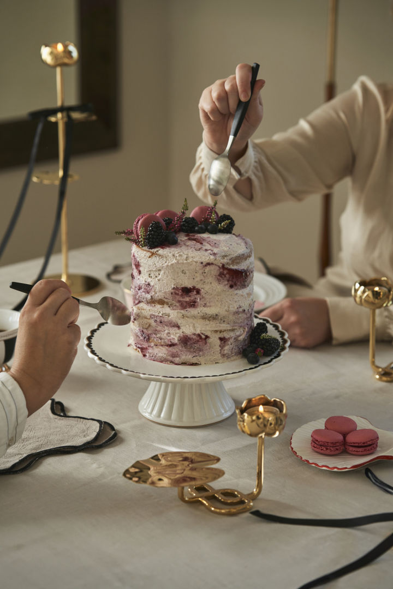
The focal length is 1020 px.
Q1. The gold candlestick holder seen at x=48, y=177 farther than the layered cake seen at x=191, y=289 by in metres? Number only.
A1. 0.52

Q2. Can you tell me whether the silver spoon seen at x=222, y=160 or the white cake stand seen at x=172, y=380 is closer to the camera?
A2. white cake stand

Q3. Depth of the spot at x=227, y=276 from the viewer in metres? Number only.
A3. 1.31

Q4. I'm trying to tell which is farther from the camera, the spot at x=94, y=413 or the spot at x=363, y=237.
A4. spot at x=363, y=237

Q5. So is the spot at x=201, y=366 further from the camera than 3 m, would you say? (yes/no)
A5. No

